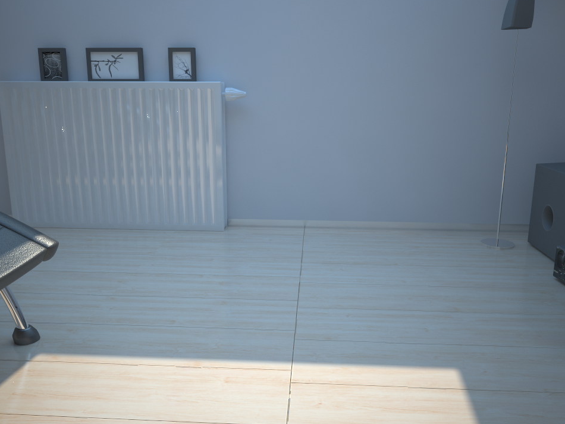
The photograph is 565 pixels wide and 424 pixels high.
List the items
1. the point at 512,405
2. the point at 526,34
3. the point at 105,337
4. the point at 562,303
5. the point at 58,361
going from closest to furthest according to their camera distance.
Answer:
the point at 512,405 → the point at 58,361 → the point at 105,337 → the point at 562,303 → the point at 526,34

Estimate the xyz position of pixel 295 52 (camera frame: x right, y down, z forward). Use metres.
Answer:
(0.07, -0.84, 2.78)

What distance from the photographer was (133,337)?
1653 mm

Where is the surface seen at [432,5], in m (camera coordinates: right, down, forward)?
(0.76, -1.05, 2.69)

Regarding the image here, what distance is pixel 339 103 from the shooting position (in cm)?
282

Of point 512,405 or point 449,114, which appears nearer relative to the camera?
point 512,405

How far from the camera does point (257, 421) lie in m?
1.24

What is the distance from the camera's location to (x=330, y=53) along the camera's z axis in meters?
2.77

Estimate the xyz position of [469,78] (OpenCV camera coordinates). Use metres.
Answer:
(0.98, -0.70, 2.76)

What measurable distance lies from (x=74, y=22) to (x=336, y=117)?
149 centimetres

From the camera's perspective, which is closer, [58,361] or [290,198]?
[58,361]

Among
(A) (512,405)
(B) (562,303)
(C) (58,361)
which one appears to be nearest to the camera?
(A) (512,405)

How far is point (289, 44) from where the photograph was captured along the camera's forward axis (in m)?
2.77

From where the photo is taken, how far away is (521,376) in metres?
1.44

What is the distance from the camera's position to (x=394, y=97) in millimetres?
2803

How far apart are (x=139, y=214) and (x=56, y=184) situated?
0.48m

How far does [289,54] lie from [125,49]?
2.85 feet

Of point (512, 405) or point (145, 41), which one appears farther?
point (145, 41)

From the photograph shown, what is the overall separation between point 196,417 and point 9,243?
652mm

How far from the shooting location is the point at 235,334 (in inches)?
66.1

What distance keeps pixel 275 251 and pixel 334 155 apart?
0.69 m

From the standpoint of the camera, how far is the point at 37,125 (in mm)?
2833

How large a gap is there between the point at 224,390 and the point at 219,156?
164cm
